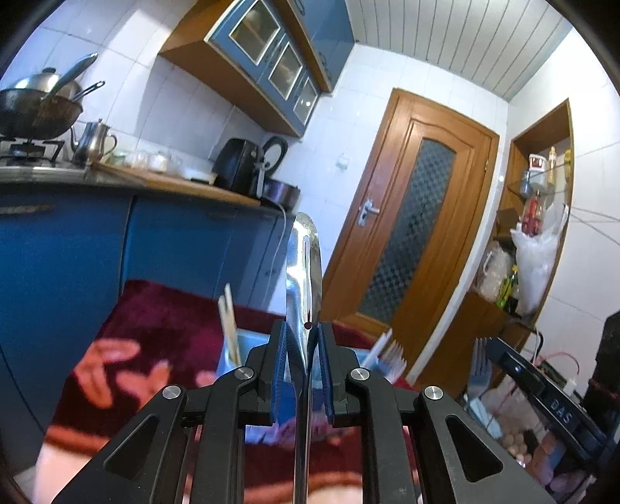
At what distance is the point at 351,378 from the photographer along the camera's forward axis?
74 mm

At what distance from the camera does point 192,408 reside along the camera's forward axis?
60 millimetres

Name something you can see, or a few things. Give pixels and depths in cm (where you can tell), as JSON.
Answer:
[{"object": "shiny metal knife", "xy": [304, 268], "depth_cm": 13.0}, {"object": "holder", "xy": [248, 349]}]

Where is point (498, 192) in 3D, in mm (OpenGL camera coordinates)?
(1312, 493, -1168)

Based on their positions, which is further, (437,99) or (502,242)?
(437,99)

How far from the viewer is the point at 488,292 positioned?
3.381 ft

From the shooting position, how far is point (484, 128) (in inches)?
44.37

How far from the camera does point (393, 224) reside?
1.421 metres

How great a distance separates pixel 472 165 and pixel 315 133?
3.670 ft

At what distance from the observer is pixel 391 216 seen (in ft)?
4.640

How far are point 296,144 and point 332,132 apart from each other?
0.876ft

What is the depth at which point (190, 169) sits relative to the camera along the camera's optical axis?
864 millimetres

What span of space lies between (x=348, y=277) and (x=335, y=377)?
4.877 feet

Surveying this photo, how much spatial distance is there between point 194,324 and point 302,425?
352mm

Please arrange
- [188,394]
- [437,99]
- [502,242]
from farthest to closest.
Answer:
1. [437,99]
2. [502,242]
3. [188,394]

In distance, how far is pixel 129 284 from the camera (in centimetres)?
40.0

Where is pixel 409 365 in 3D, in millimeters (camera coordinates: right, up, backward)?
(751, -714, -1495)

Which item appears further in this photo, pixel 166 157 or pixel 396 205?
pixel 396 205
